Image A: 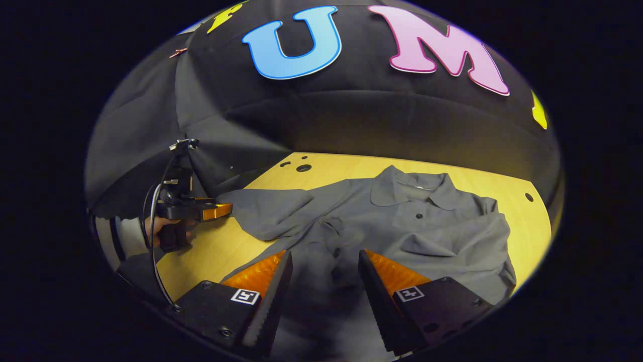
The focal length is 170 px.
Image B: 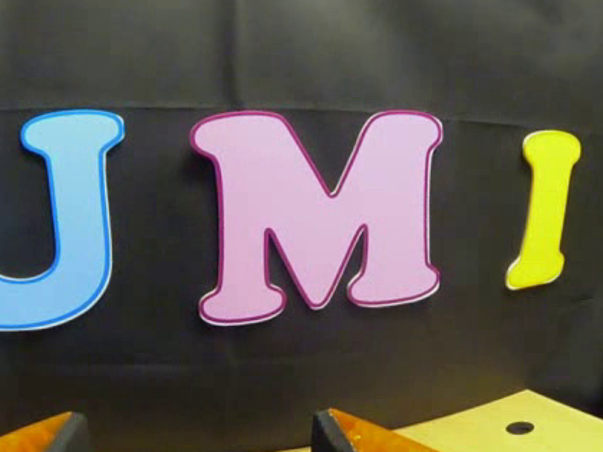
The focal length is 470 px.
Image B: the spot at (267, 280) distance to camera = 619 mm
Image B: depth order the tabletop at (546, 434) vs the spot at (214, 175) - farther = the tabletop at (546, 434)
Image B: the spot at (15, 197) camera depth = 504 mm
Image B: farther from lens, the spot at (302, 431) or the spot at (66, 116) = the spot at (302, 431)
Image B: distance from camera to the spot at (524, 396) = 861 mm
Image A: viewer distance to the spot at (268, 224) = 319 mm
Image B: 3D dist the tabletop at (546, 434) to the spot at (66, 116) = 1003 mm
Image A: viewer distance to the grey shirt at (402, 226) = 279 mm
